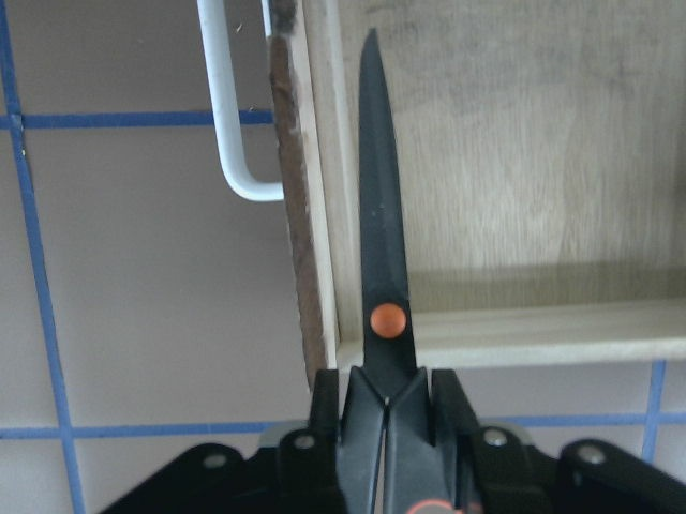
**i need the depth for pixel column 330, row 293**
22.0 centimeters

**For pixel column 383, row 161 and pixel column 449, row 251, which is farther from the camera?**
Pixel column 449, row 251

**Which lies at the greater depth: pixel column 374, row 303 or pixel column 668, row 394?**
Pixel column 668, row 394

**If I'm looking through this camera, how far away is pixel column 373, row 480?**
14.0 centimeters

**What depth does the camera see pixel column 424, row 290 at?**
26.2 centimeters

